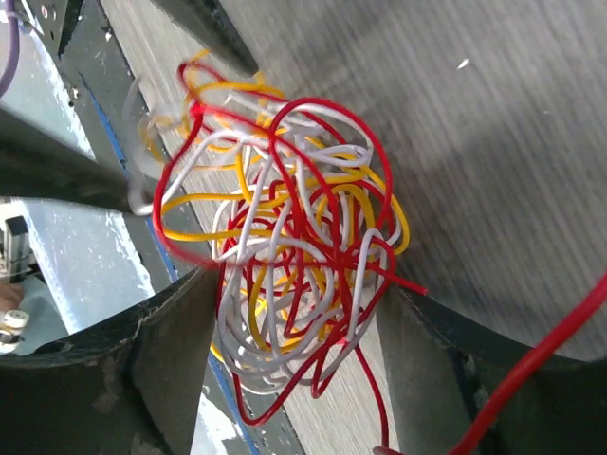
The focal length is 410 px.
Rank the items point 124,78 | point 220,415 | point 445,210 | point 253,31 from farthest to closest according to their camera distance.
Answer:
point 124,78 → point 253,31 → point 445,210 → point 220,415

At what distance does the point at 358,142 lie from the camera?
14.0 cm

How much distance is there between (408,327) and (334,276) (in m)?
0.037

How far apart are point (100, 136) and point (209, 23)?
219mm

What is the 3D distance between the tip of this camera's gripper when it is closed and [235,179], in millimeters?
73

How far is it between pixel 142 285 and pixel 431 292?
26.4cm

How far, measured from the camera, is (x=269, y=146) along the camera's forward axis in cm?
12.6

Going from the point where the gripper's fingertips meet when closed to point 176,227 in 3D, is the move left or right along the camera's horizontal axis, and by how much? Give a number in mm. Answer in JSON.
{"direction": "left", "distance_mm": 79}

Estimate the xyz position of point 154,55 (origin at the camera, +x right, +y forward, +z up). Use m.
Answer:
(-0.081, 0.222, 0.094)

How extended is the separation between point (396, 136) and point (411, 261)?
0.140 feet

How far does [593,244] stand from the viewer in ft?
0.330

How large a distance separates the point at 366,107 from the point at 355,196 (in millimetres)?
30

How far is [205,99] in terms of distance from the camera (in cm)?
19.3

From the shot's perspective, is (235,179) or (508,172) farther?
(235,179)

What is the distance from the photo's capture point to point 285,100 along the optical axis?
0.156 metres

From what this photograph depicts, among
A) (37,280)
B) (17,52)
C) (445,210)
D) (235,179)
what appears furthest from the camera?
(37,280)

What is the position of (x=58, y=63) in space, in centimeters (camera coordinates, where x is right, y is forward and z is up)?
(-19.2, 32.0, 12.8)

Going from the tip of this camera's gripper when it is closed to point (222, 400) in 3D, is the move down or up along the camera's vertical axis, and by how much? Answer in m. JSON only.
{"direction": "down", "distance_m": 0.019}

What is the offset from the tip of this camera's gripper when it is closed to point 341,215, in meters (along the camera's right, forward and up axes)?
(0.015, -0.015, 0.021)

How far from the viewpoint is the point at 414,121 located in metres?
0.125

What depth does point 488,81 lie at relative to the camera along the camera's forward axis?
106 millimetres

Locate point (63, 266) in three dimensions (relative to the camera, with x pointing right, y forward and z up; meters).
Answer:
(-0.319, 0.542, -0.052)

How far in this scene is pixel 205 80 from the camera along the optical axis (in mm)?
194

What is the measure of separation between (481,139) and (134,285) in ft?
1.042

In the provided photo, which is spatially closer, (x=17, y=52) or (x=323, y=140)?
(x=323, y=140)

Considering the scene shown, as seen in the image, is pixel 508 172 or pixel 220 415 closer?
pixel 220 415

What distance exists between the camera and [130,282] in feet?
1.176
